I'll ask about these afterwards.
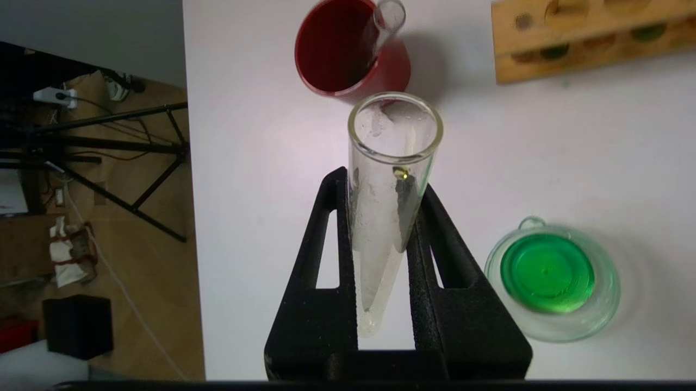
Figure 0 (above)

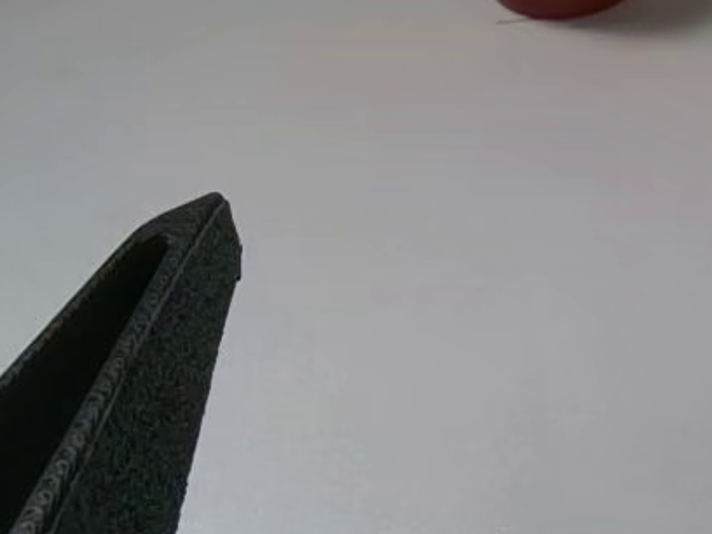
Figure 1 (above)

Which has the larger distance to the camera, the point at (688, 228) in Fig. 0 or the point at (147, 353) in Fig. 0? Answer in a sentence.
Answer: In terms of distance to the camera, between the point at (688, 228) in Fig. 0 and the point at (147, 353) in Fig. 0 the larger belongs to the point at (147, 353) in Fig. 0.
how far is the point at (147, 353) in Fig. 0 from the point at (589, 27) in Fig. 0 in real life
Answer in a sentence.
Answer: From the point at (589, 27) in Fig. 0 to the point at (147, 353) in Fig. 0 it is 216.7 centimetres.
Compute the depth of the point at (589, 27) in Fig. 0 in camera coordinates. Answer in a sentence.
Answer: In camera coordinates, the point at (589, 27) in Fig. 0 has a depth of 20.9 centimetres.
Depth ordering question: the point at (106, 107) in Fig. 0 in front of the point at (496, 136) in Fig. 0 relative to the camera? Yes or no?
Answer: No.
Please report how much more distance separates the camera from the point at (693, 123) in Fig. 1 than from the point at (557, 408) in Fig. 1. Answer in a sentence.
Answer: Subtracting the depth of the point at (557, 408) in Fig. 1 from that of the point at (693, 123) in Fig. 1 gives 8.0 centimetres.
